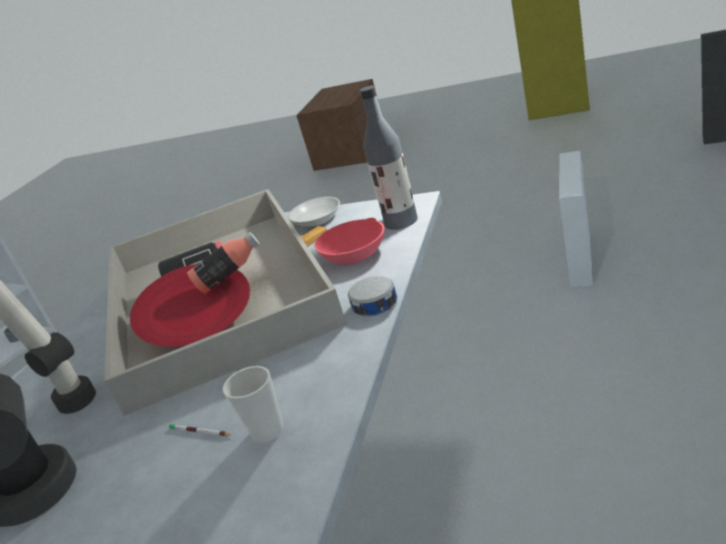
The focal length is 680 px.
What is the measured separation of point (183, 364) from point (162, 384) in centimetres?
5.0

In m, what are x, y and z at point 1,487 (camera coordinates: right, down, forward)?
(-0.508, 0.303, 0.954)

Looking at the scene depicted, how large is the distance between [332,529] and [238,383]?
25.4 cm

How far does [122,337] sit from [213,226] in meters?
0.439

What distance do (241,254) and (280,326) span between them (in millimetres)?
220

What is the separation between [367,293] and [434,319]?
5.194 feet

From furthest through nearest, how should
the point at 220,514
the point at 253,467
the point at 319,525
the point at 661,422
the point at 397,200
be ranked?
the point at 661,422, the point at 397,200, the point at 253,467, the point at 220,514, the point at 319,525

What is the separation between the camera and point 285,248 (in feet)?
4.980

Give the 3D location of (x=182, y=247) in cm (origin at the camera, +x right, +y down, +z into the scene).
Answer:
(-43.9, -6.1, 165.3)

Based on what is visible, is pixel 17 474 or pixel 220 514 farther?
pixel 17 474

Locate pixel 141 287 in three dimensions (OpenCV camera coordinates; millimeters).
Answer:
(-502, 36, 1537)

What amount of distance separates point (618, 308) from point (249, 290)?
1.665m

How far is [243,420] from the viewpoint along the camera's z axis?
37.53 inches

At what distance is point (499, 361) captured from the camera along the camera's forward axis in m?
2.411

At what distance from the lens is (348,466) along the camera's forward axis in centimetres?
90.3

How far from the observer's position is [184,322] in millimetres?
1277

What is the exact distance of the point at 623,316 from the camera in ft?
8.026

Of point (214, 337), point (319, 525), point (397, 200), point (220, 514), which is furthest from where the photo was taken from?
point (397, 200)

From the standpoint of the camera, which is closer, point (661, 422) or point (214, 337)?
point (214, 337)

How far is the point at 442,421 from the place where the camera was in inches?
87.51

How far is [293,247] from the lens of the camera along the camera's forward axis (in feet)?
4.966

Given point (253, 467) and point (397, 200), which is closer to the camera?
point (253, 467)

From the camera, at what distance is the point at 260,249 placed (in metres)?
1.548
